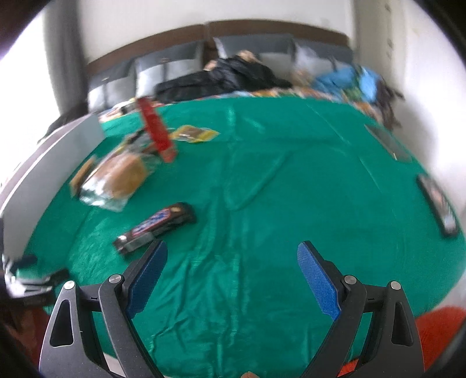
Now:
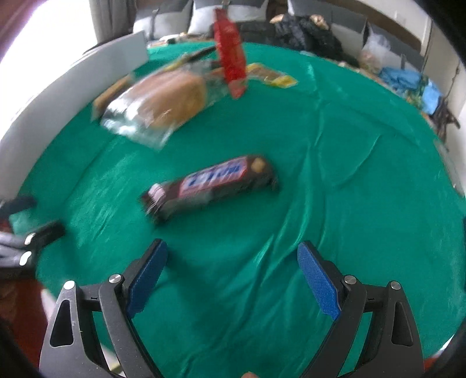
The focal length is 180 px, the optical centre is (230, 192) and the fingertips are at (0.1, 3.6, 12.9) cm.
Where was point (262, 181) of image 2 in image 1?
[183, 218]
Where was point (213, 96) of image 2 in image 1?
[151, 166]
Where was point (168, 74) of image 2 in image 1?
[117, 156]
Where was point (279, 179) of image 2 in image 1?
[195, 214]
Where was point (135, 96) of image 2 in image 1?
[98, 178]
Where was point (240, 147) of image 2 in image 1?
[169, 200]
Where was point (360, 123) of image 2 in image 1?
[270, 149]
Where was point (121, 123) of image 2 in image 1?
[94, 198]
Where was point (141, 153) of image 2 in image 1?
[111, 217]
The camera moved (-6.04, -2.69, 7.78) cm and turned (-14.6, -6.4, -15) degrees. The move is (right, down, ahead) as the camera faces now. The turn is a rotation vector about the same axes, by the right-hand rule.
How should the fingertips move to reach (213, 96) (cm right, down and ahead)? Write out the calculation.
Same point in image 1: (151, 166)
Lens distortion: too large to triangulate
Depth by eye ~ 19.4 cm
Right of the camera ~ -2.1 cm
Down from the camera ~ -11.6 cm
From the fingertips = (right, down, depth) - fingertips = (-2.1, -11.6, 19.4) - (0.1, 3.6, 12.9) = (-2.2, -15.2, 6.5) cm
Is that point where the fingertips would close? no
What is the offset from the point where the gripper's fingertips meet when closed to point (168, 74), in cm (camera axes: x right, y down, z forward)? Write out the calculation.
Same point in image 1: (117, 156)
Lens distortion: too large to triangulate
Depth by eye ~ 18.5 cm
Right of the camera ~ -8.0 cm
Down from the camera ~ -15.3 cm
From the fingertips = (right, down, depth) - fingertips = (-8.0, -15.3, 18.5) - (0.1, 3.6, 12.9) = (-8.1, -18.9, 5.6) cm
Is that point where the fingertips would close? no
